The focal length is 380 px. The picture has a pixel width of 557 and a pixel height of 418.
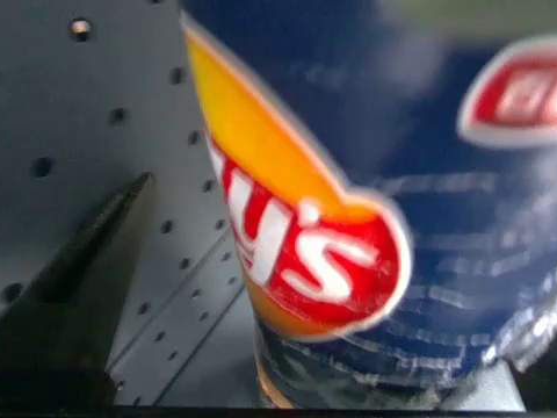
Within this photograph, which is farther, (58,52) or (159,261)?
(159,261)

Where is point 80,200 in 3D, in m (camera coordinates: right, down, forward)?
(-0.052, -0.002, 0.097)

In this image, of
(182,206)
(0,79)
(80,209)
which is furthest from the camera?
(182,206)

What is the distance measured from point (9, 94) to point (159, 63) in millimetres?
39

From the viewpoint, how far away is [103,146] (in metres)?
0.097

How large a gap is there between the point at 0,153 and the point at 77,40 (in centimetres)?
2.9

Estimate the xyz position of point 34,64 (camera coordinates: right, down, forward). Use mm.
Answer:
(-49, -29, 75)

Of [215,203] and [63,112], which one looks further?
[215,203]

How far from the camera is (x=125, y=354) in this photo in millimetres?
140

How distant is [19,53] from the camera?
72 millimetres

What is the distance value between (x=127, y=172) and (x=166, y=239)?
3.5 centimetres

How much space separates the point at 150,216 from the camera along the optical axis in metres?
0.118

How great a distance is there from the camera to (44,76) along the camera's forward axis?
77 mm

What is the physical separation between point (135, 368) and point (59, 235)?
7.9cm

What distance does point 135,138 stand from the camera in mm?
104

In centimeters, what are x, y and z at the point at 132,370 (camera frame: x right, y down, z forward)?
(-5.8, 6.5, 14.8)

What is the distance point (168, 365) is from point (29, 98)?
13.7 cm

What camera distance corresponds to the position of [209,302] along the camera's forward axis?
7.19 inches

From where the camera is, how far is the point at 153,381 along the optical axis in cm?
16.7

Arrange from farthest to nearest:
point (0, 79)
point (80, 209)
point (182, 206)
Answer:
point (182, 206) → point (80, 209) → point (0, 79)

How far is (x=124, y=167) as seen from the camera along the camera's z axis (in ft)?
0.346

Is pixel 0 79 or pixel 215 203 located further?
pixel 215 203
